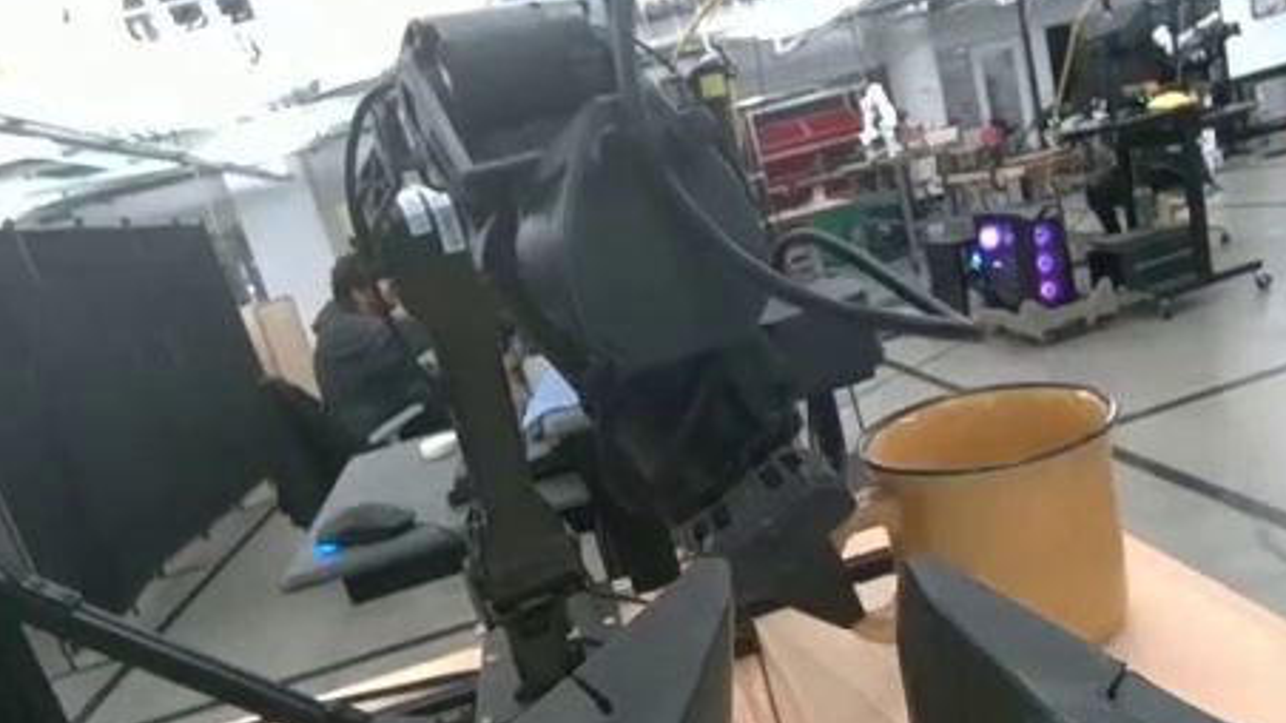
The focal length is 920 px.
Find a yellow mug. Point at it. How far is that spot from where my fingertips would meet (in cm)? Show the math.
Where the fingertips would meet: pixel (813, 586), depth ≈ 10.9 cm
Yellow mug: pixel (991, 496), depth ≈ 37.0 cm
Ahead = object depth − fingertip depth = 37.0 − 10.9 = 26.1 cm
Right of the fingertips ≈ 9.7 cm
Down from the fingertips ≈ 0.8 cm
Total distance = √(ahead² + right² + down²) = √(26.1² + 9.7² + 0.8²) = 27.9 cm
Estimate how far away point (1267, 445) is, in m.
2.888
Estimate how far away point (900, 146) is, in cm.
501.0
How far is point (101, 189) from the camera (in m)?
4.307
